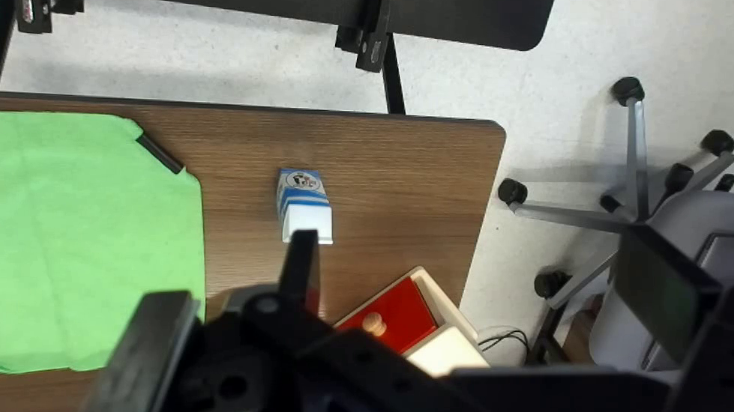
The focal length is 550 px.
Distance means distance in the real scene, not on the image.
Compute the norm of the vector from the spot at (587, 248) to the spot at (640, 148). 40 cm.
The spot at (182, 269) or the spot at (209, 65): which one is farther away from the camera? The spot at (209, 65).
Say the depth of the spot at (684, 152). 156 cm.
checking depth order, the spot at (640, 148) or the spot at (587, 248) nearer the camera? The spot at (640, 148).
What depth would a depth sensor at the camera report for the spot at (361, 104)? 126 cm.
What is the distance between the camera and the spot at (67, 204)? 51 cm.
